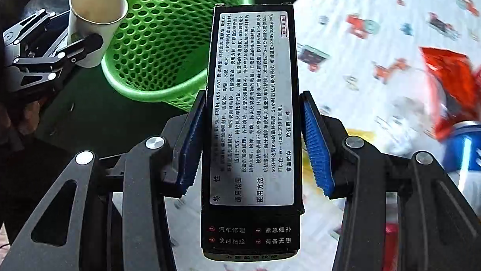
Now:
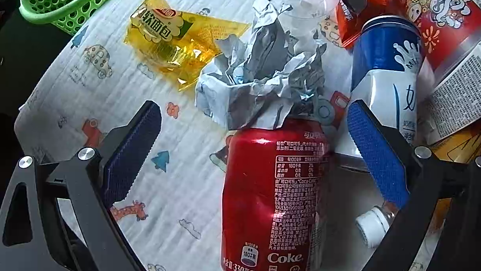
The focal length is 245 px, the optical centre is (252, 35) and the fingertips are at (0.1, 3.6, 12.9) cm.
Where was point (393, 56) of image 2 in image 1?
[475, 159]
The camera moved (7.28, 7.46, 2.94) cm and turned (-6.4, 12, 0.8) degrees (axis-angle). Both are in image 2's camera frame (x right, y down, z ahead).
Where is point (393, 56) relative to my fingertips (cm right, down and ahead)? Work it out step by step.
Same point in image 1: (475, 159)
Lens distortion: too large to triangulate
Estimated depth ≈ 13.8 cm
Right of the camera ≈ 9.1 cm
Down from the camera ≈ 1.3 cm
Offset = (right, down, depth) - fingertips = (9.1, 1.3, 13.8) - (0.1, 3.6, 12.9) = (9.0, -2.3, 0.9) cm
Would closing now pinch that exact spot? no
